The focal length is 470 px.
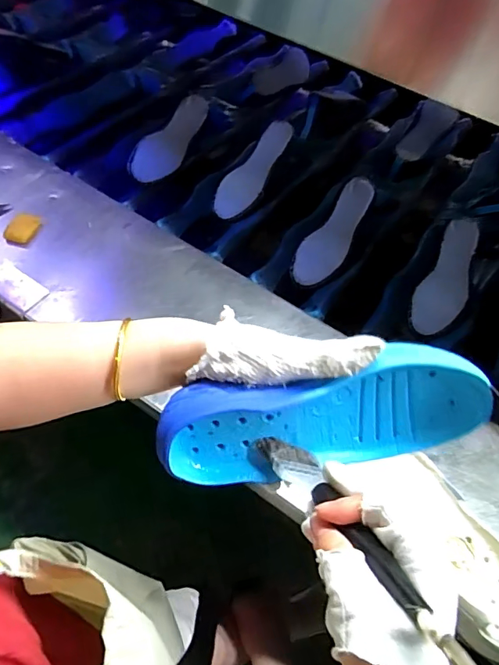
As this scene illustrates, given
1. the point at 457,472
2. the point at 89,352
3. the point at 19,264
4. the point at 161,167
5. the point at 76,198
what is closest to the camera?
the point at 89,352

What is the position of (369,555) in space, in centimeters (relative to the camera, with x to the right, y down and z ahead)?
(6.6, 12.2, 25.6)

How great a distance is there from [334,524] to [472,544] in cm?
29.1

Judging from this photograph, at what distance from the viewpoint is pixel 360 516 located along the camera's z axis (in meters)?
0.265

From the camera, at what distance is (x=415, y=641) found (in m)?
0.223

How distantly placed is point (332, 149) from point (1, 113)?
2.349 ft

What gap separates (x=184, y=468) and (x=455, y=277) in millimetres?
569

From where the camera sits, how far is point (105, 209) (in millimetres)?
740

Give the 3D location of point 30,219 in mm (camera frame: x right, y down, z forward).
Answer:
(-328, -169, 701)

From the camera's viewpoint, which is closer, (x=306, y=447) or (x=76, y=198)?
(x=306, y=447)

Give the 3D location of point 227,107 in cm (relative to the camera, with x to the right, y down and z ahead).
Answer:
(-4.7, -48.9, 102.0)

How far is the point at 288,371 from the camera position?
314 millimetres

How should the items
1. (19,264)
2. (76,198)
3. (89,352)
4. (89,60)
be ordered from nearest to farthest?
(89,352), (19,264), (76,198), (89,60)

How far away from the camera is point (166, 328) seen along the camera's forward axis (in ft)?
1.113

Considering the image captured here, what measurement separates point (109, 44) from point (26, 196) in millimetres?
656

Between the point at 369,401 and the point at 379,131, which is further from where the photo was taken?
the point at 379,131

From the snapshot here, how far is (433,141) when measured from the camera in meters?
0.955

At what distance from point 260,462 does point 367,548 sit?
103 millimetres

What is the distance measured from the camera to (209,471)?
1.125 ft

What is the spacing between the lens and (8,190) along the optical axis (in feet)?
2.498

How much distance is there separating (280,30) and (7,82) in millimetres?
662

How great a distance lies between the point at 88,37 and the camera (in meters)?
1.164

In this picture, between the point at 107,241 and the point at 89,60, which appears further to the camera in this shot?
the point at 89,60
